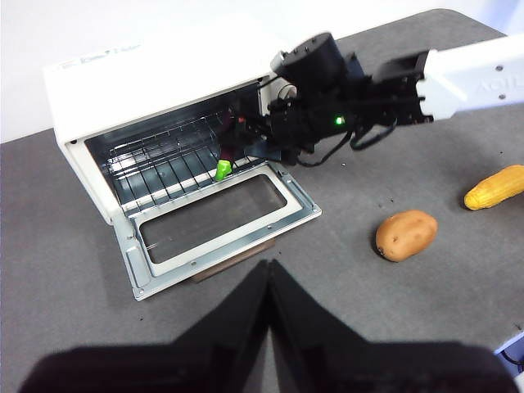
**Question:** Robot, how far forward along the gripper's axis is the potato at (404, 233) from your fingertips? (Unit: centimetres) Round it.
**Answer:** About 36 cm.

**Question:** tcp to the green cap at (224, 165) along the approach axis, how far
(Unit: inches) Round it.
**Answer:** Approx. 17 in.

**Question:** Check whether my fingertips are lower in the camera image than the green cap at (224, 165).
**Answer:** Yes.

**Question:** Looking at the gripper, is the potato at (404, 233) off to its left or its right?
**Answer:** From what I can see, right.

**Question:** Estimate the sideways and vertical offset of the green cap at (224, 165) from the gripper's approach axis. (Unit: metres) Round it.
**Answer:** It's 0.07 m left and 0.08 m down in the gripper's frame.

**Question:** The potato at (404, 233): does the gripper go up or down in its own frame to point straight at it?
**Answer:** In the gripper's frame, pointing straight at the potato at (404, 233) requires the gripper to move down.

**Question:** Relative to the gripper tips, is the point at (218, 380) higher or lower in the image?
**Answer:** The point at (218, 380) is lower in the image.

